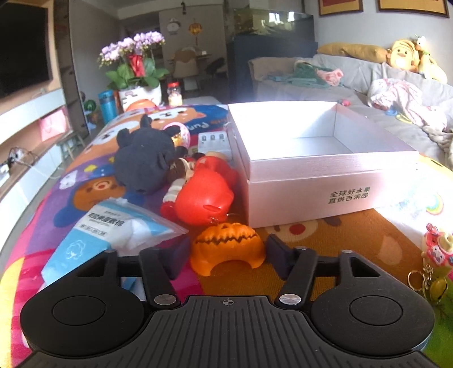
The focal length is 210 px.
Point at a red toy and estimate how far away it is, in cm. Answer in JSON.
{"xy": [203, 201], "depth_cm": 16.6}
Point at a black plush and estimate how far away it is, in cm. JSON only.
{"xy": [145, 153], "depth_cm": 21.5}
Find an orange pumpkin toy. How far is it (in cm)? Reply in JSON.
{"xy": [220, 243], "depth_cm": 13.5}
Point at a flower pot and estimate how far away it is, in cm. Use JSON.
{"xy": [128, 96], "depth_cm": 94.3}
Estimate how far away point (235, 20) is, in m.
1.849
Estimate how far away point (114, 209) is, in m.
0.161
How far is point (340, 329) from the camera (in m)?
0.043
